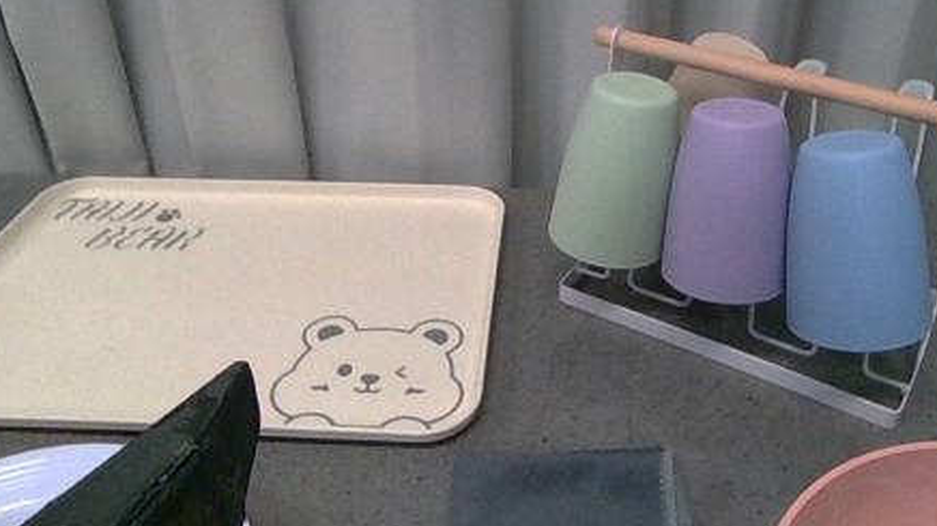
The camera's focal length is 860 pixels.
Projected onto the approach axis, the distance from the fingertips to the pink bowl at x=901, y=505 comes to 17 centimeters.
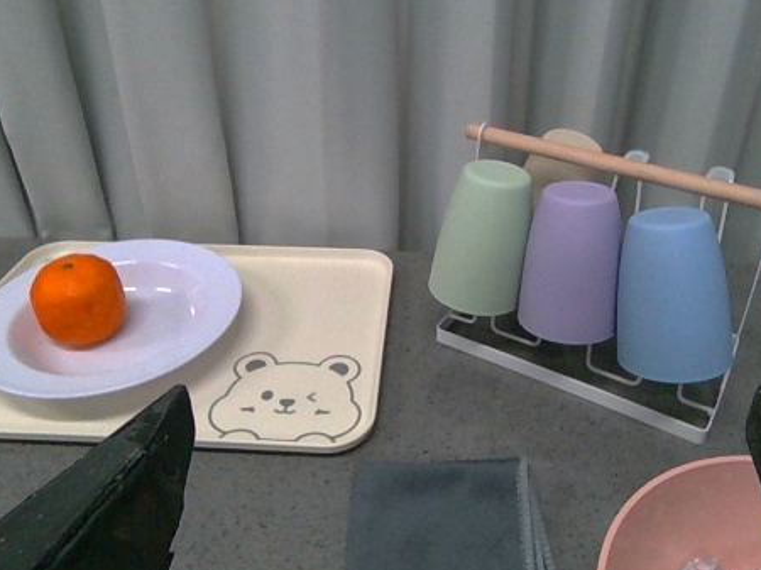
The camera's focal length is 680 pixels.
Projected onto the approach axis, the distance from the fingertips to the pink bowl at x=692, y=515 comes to 17 centimeters.
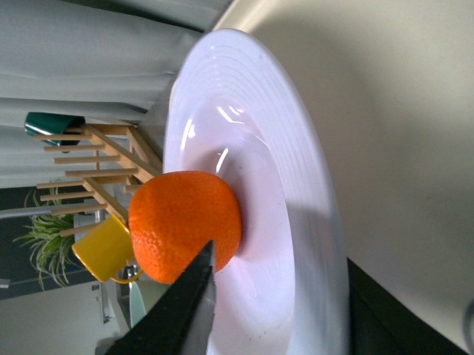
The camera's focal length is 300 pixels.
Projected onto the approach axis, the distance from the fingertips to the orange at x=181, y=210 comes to 6 centimeters.
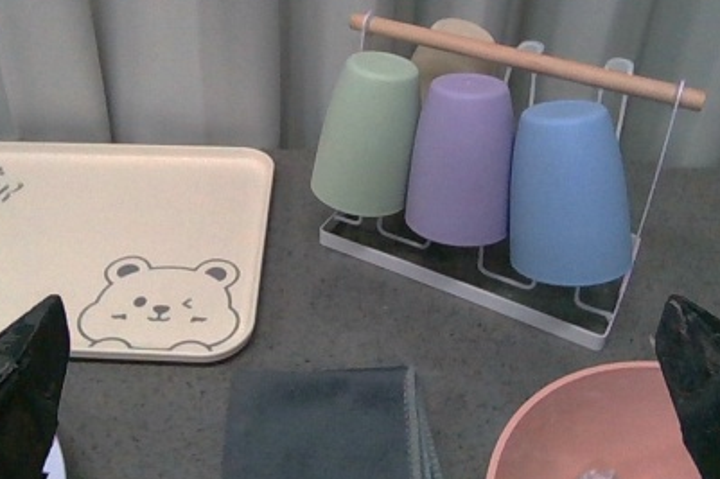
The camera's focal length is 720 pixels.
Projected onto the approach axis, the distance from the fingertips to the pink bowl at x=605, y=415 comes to 17 centimeters.
